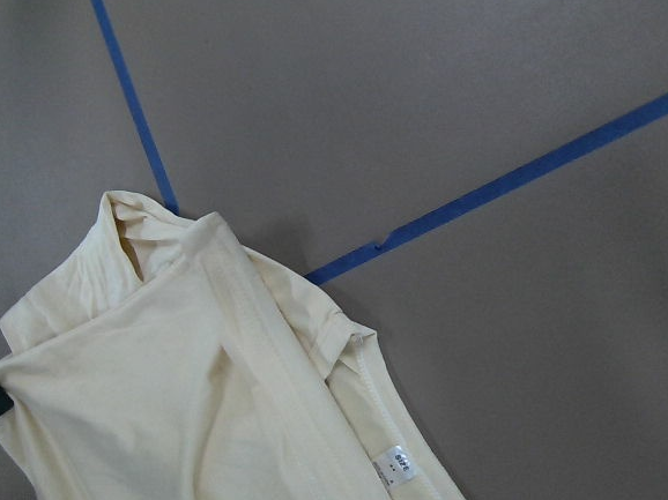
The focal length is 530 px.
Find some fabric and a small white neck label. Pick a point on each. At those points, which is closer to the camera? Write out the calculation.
Fabric: at (198, 395), depth ≈ 35.5 cm
Small white neck label: at (395, 469), depth ≈ 31.6 cm
Comparison: 31.6 < 35.5
Closer to the camera: small white neck label
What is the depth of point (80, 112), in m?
0.41
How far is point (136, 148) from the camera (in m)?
0.39
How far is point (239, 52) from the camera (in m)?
0.36
